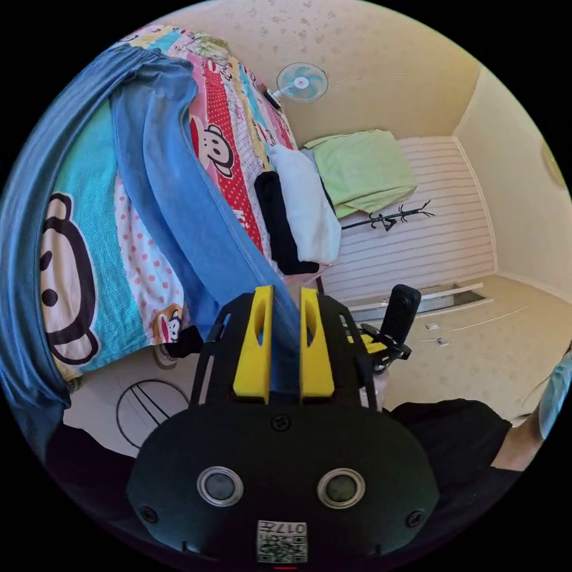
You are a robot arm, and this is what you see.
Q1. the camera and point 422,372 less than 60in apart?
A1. yes

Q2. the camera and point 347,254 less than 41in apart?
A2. no

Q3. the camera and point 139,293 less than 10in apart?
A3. yes

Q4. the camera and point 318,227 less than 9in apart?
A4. no

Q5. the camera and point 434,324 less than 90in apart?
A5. yes

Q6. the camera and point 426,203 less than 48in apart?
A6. no

